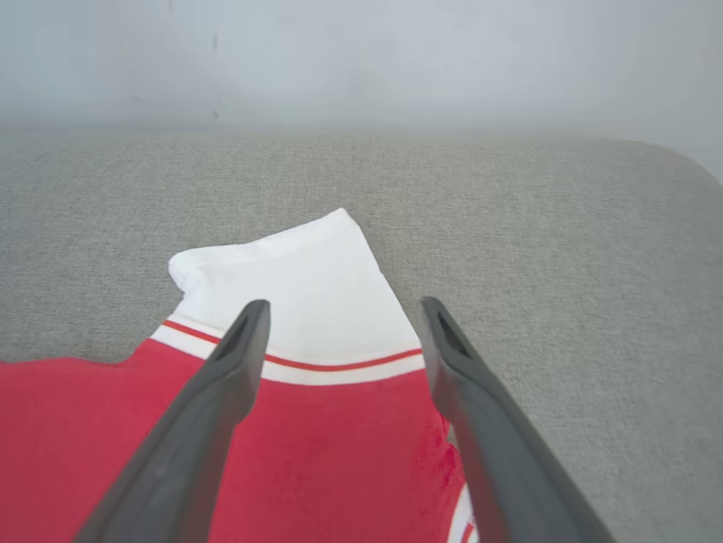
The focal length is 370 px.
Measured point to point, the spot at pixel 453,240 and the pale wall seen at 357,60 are twenty-six centimetres apart.
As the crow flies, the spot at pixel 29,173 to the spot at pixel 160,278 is seventeen centimetres.
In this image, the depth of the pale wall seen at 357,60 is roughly forty centimetres.
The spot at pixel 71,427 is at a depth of seventeen centimetres.
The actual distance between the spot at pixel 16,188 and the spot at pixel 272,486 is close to thirty centimetres.
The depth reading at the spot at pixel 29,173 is twenty-nine centimetres.
